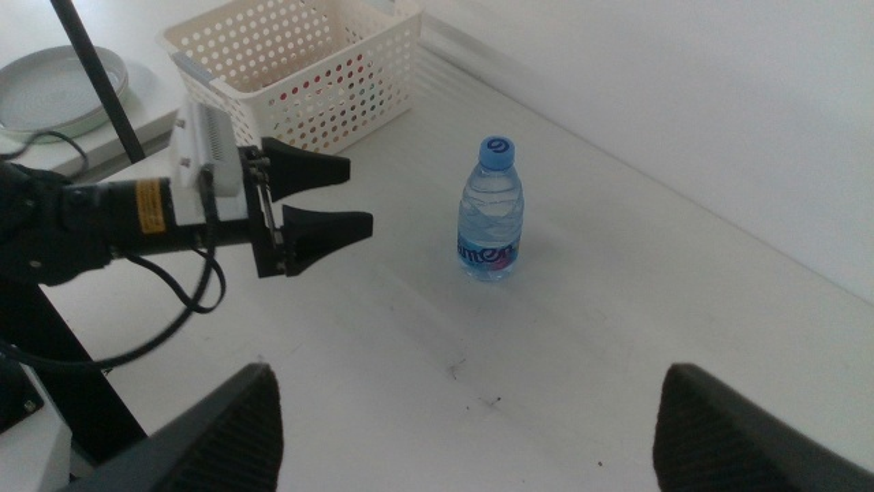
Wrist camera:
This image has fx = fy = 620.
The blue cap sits 558 mm from the camera.
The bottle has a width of 60 mm.
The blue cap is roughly 30 mm across.
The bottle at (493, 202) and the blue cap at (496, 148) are 52 mm apart.
